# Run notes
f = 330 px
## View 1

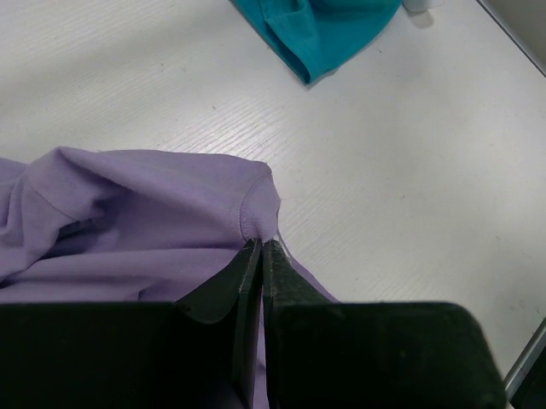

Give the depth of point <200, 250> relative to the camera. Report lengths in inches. 8.0
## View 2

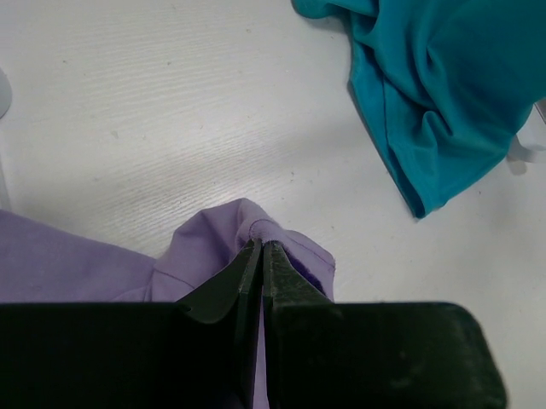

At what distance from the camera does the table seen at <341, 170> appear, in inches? 12.2
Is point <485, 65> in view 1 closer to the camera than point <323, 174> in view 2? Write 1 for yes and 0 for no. 0
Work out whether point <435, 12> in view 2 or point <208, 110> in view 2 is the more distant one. point <435, 12> in view 2
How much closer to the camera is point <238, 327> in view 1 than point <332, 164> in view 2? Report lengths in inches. 9.2
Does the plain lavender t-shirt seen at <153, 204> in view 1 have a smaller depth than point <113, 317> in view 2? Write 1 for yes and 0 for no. 0
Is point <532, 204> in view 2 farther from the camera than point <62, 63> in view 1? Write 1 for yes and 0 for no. 1
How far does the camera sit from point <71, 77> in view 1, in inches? 10.6
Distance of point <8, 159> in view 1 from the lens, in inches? 9.3
